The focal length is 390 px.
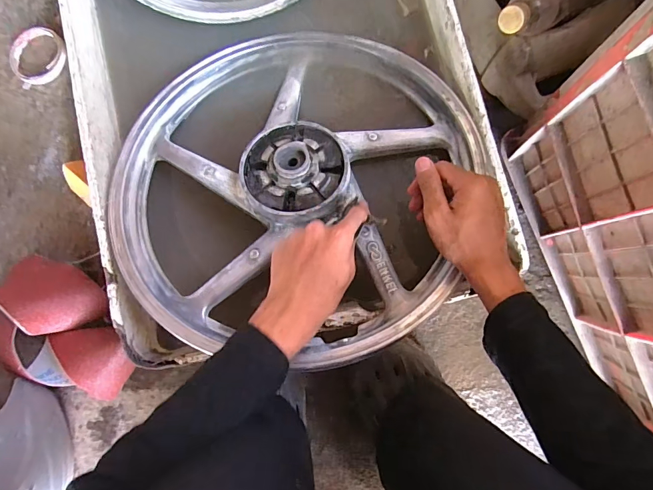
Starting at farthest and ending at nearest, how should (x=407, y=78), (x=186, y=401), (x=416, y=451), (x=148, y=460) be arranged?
1. (x=407, y=78)
2. (x=416, y=451)
3. (x=186, y=401)
4. (x=148, y=460)

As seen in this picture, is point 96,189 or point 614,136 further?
point 96,189

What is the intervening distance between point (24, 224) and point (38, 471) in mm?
345

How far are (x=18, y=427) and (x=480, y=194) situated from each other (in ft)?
1.901

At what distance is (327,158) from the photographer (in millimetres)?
452

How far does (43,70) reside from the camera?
2.011 feet

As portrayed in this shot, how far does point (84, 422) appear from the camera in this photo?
1.797 ft

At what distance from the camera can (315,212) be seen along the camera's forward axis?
1.406 ft

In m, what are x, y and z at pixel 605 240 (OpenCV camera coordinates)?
(0.284, -0.005, 0.394)

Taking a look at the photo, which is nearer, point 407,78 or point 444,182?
point 444,182

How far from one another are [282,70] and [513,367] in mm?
467

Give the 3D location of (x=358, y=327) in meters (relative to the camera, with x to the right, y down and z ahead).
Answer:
(0.034, 0.088, 0.413)

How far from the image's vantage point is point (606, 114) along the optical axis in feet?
1.140

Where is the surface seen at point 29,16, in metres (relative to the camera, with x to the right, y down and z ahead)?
(-0.488, -0.377, 0.638)

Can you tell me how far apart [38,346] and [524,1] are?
0.765 meters

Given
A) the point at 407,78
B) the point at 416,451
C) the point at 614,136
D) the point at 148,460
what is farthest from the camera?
the point at 407,78

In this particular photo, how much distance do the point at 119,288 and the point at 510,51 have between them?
0.556m

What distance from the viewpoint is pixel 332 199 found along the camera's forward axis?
0.430 metres

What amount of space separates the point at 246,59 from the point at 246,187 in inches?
8.51

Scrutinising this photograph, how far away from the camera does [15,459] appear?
17.25 inches

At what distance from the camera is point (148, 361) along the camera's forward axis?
456 millimetres

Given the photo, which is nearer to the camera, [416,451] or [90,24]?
[416,451]

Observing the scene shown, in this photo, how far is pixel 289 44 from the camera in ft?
1.758
